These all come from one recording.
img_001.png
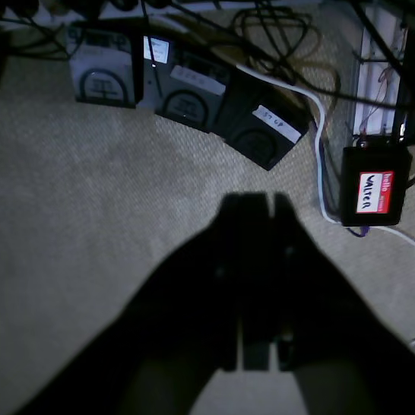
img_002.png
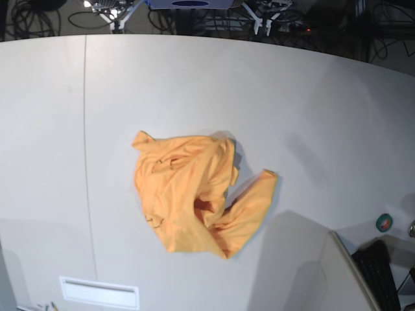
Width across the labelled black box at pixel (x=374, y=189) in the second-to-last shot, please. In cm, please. approximately 8.7 cm
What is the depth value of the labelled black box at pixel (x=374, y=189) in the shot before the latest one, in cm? approximately 56.0 cm
